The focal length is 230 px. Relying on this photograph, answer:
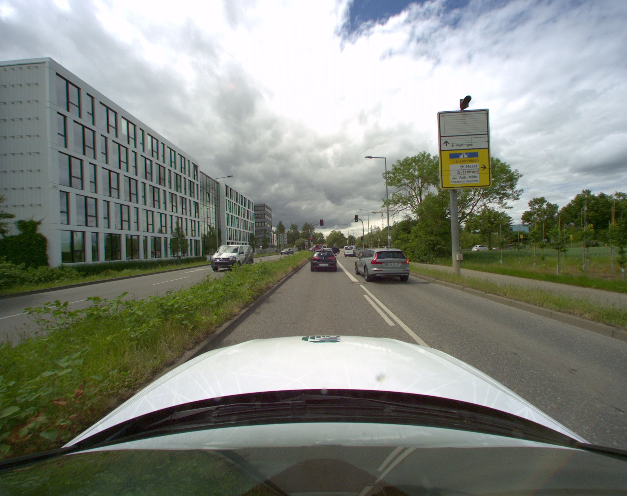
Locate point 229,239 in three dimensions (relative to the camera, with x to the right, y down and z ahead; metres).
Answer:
(-22.46, -1.68, 59.92)

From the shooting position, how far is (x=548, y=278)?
1280 centimetres

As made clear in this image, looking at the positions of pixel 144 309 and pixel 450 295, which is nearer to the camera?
pixel 144 309

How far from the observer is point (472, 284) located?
772cm

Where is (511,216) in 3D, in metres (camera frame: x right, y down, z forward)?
(35.11, -5.40, 42.44)

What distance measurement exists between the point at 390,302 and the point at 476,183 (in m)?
7.82

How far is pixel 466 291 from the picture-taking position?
7.66m

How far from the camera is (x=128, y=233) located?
92.8ft

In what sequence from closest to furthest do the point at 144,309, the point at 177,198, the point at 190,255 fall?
the point at 144,309 → the point at 177,198 → the point at 190,255

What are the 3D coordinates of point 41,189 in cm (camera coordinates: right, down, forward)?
(-2419, -498, 2057)

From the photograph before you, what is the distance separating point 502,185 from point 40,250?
43625 mm

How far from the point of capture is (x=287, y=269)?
12.0m

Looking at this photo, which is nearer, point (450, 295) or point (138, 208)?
point (450, 295)

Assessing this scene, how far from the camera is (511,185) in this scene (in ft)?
83.4

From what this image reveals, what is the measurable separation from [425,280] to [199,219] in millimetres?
44597

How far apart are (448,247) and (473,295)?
20711mm

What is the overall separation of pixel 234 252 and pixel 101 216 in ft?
59.9

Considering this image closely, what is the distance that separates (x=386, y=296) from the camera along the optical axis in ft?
23.9

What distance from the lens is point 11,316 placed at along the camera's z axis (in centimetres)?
593

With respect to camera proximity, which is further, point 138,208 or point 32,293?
point 138,208

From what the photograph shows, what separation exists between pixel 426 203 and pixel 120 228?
3389 centimetres

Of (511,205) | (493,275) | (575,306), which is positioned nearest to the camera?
(575,306)

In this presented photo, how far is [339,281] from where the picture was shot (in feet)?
35.1
